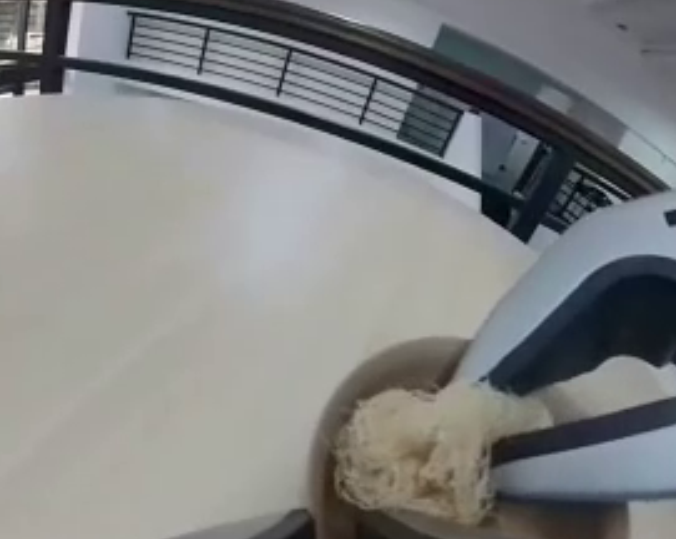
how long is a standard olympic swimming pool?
an olympic pool is 50 meters long.

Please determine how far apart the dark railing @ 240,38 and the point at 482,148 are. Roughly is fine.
Close to 3.67 m.

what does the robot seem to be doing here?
it seems to be picking something up from a round container or putting it in.

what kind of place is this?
it's a pale, smooth tabletop in a building with dark metal railings.

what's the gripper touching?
a pale, stringy clump

